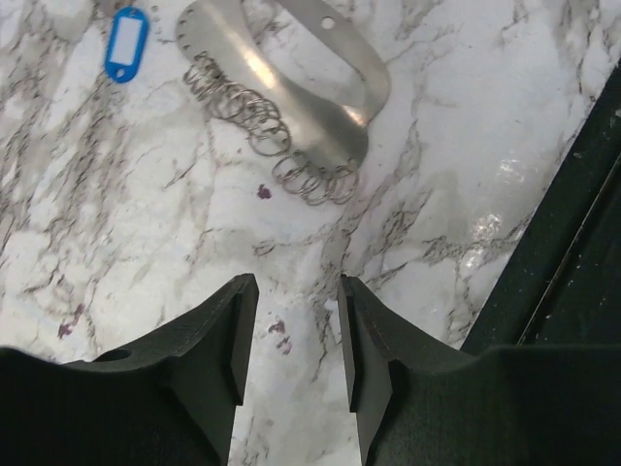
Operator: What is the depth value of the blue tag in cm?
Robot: 24.2 cm
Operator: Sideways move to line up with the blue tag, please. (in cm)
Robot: Left: 11.1 cm
